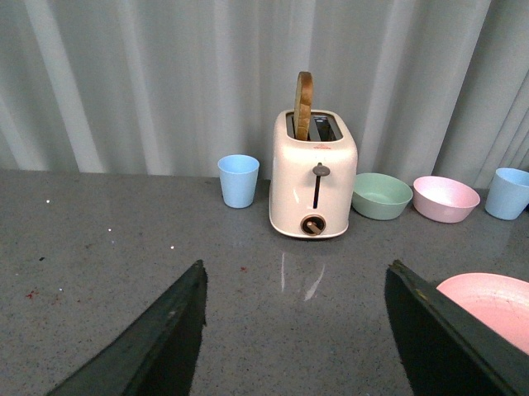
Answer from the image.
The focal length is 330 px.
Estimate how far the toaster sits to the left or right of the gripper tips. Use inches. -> Right by 2.5 inches.
